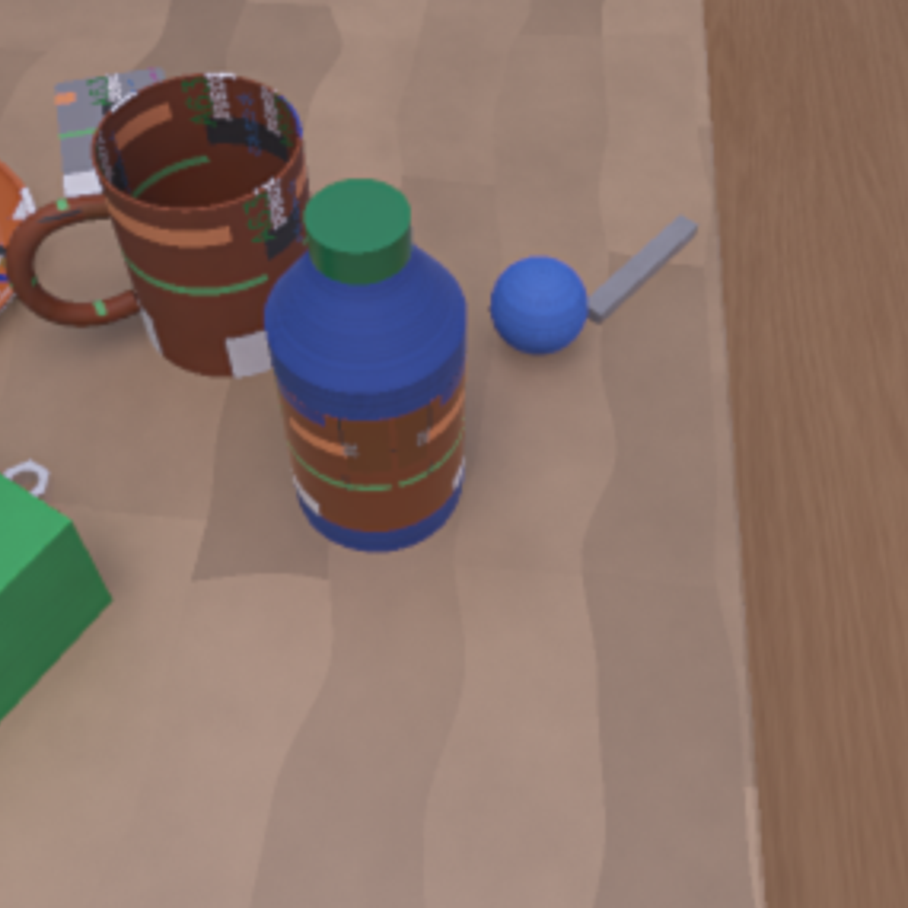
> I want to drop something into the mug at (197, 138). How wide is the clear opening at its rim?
7 cm
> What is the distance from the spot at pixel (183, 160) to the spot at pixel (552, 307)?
16 cm
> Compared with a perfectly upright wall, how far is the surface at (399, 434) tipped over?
0 degrees
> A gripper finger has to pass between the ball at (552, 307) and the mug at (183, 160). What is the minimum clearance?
7 cm
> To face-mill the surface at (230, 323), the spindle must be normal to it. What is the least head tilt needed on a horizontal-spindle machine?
0 degrees
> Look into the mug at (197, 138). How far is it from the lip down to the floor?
9 cm
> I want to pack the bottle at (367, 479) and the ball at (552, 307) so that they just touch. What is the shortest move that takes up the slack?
4 cm
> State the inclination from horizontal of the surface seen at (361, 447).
90 degrees
